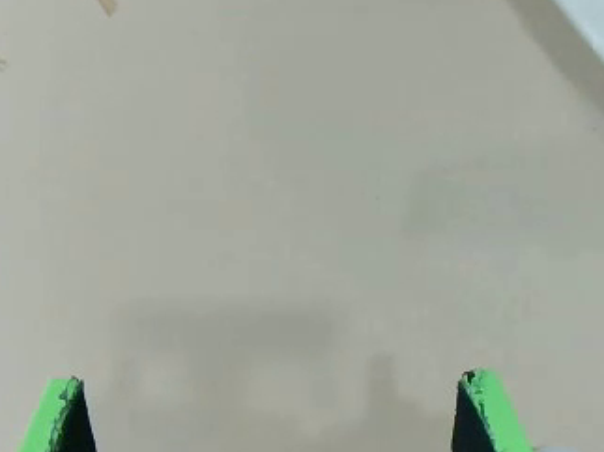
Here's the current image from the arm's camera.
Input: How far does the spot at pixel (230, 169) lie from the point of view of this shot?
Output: Roughly 25.8 cm from the viewpoint.
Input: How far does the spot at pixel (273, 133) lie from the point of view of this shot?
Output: Roughly 25.8 cm from the viewpoint.
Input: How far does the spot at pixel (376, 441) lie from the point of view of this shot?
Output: Roughly 24.4 cm from the viewpoint.
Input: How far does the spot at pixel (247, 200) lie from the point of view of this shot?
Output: Roughly 25.6 cm from the viewpoint.
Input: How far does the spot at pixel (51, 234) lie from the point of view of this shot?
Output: Roughly 26.1 cm from the viewpoint.
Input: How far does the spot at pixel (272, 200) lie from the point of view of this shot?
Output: Roughly 25.5 cm from the viewpoint.
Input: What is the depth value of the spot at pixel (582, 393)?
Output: 23.9 cm or so.
